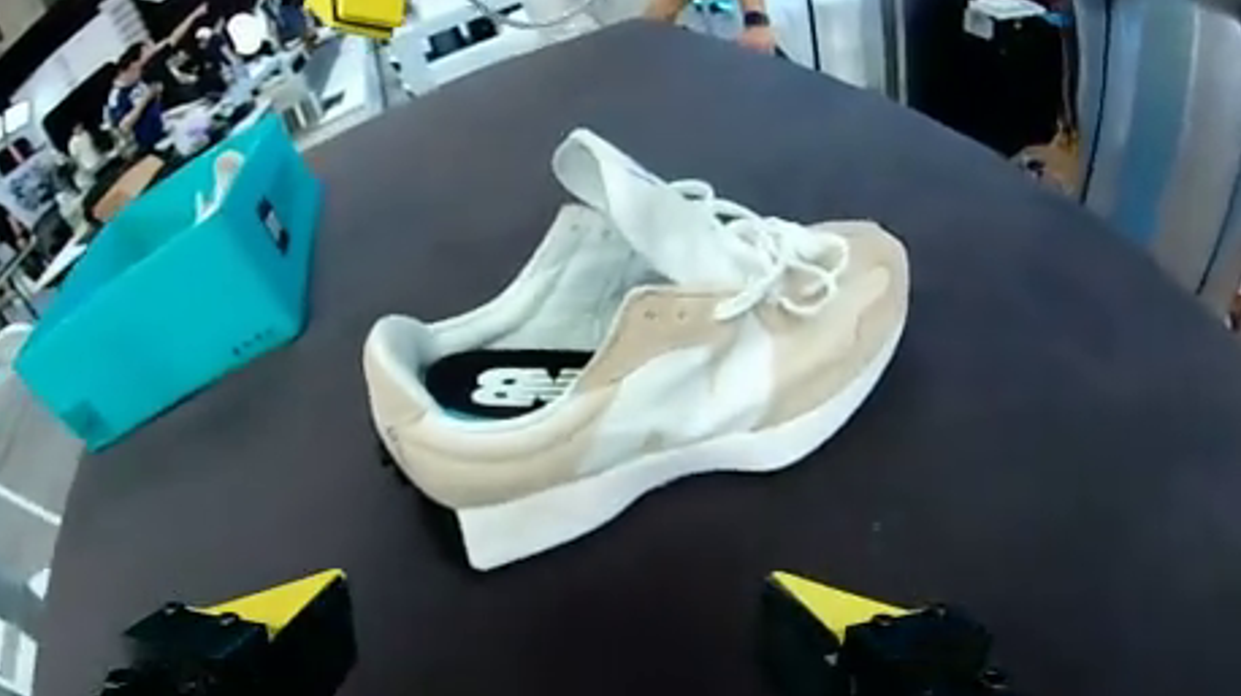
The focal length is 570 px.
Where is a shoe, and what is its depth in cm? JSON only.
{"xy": [681, 337], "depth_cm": 21.6}
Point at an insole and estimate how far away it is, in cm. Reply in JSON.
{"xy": [489, 380], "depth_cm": 25.2}
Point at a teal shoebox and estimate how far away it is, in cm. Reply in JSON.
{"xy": [174, 299], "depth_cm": 40.8}
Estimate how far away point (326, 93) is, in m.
2.811
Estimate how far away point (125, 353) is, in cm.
41.6
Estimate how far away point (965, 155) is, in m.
0.395
